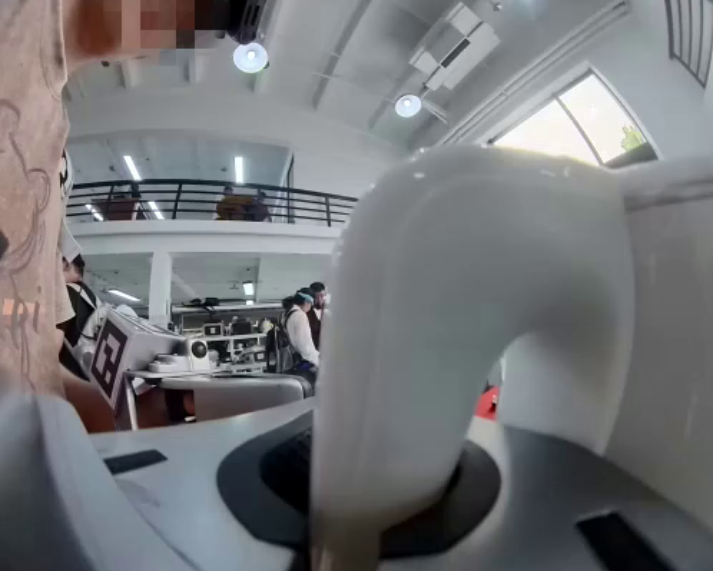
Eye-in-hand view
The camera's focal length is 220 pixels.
distance camera to point (x=295, y=242) = 278 centimeters
camera distance point (x=284, y=149) minus point (x=301, y=243) = 52 centimeters
viewer distance to point (x=234, y=364) = 241 centimeters
